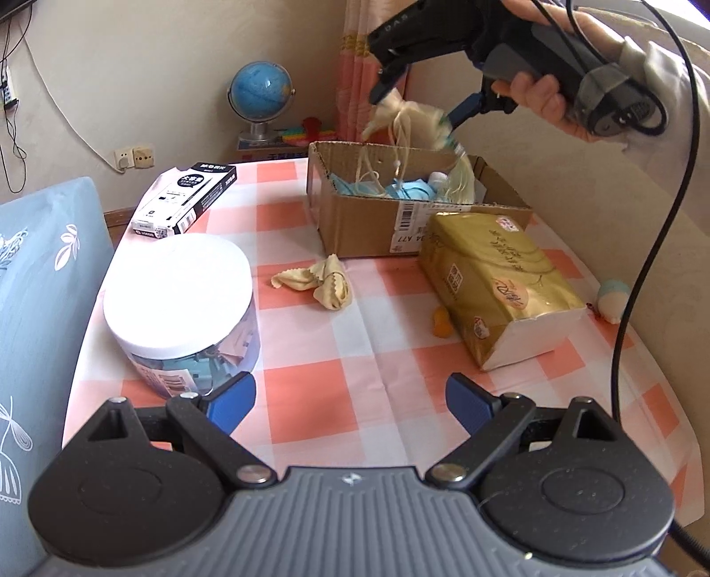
Prompt: Is the separation between the checkered tabletop at (320, 377) and the camera under 100 mm?
(1) Yes (2) No
Response: 2

Prompt: What depth would a depth sensor at the camera report for point (166, 45)?
(1) 405 mm (2) 762 mm (3) 215 mm (4) 1434 mm
Response: 2

Prompt: camera to the cardboard box at (377, 221) distance pls
(1) 469 mm (2) 286 mm (3) 175 mm
Response: 2

Prompt: Which has the larger distance to the camera, point (466, 226) or point (566, 319)?
(1) point (466, 226) (2) point (566, 319)
Response: 1

Prompt: When you look at this photo, can you tell me which of the two, point (629, 278) or point (534, 432), is positioned farther away from the camera that took it?
(1) point (534, 432) (2) point (629, 278)
Response: 2

